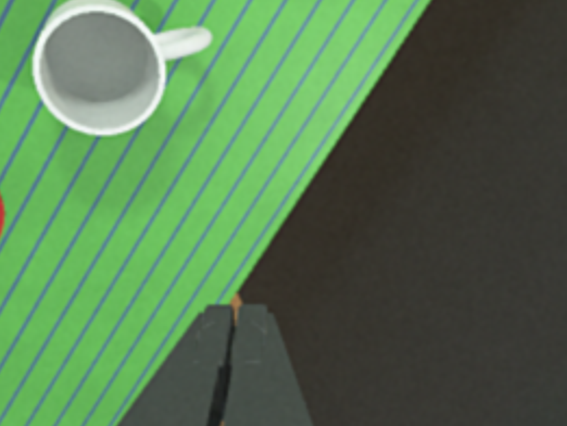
How far is the mug at (105, 64) from where the picture was taken in centimetres? Tell me briefly.

Roughly 42.0 cm.

Is point (229, 90) less than 20 cm from the camera? Write 1 for yes and 0 for no.

0

Measure how far the mug at (105, 64) and point (229, 90) are from each other. I need it in centimetres. Answer in a sentence.

The distance is about 9.2 cm.

How far is point (296, 103) from me, looking through this camera in centimetres? Answer in a sentence.

I'd estimate 47.9 cm.

